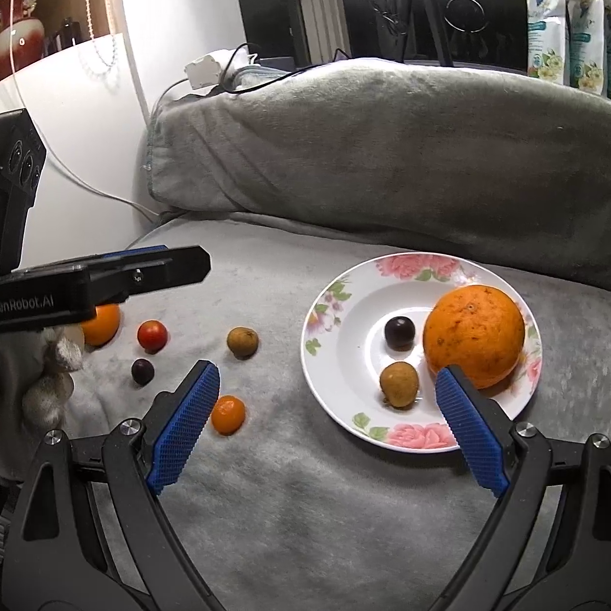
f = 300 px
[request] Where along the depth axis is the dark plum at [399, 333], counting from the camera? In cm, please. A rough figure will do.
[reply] 22 centimeters
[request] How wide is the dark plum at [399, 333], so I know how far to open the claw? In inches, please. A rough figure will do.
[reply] 1 inch
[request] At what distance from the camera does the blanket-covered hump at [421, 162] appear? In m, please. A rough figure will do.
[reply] 0.25 meters
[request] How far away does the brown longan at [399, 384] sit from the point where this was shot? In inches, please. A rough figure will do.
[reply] 7 inches
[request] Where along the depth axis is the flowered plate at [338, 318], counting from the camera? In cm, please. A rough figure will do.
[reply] 24 centimeters
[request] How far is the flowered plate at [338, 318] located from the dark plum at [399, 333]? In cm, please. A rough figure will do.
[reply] 5 centimeters
